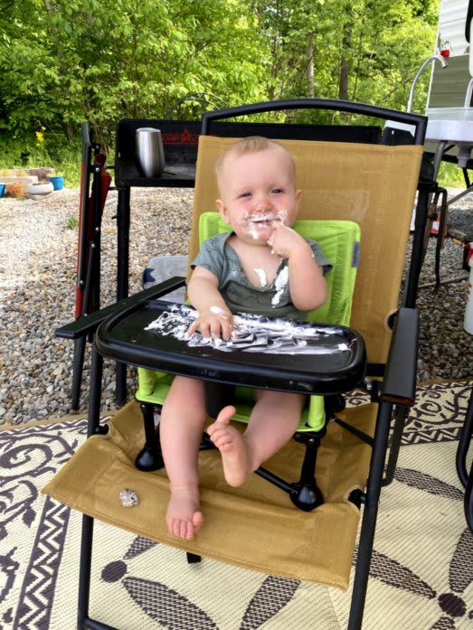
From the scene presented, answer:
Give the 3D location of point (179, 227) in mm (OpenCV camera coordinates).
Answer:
(-602, -927, 5641)

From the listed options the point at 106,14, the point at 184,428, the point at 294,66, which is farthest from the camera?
the point at 294,66

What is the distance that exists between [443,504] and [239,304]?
1.06m

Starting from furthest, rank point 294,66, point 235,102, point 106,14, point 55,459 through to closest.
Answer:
point 294,66 > point 235,102 > point 106,14 > point 55,459

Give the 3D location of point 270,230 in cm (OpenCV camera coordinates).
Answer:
(9, -22, 137)

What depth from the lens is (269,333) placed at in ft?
3.96

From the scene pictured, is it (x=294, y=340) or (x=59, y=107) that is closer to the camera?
(x=294, y=340)

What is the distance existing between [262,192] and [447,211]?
8.67 ft

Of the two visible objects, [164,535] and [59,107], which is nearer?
[164,535]

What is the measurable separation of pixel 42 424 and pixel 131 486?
122cm

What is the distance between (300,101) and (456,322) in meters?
2.29

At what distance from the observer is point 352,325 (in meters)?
1.68

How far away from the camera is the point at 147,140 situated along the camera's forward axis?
233 centimetres

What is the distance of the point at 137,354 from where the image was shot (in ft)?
3.59

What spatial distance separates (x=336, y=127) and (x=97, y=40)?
25.4 feet

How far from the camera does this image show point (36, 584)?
154 centimetres

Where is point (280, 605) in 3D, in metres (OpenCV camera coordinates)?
(0.12, 0.82, 1.50)

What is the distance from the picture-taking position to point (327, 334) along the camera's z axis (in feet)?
4.00

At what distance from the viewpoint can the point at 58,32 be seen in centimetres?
827

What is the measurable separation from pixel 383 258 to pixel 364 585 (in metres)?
0.93

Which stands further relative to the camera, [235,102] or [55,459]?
[235,102]

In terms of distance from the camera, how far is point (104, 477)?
4.02ft

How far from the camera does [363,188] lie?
166 cm
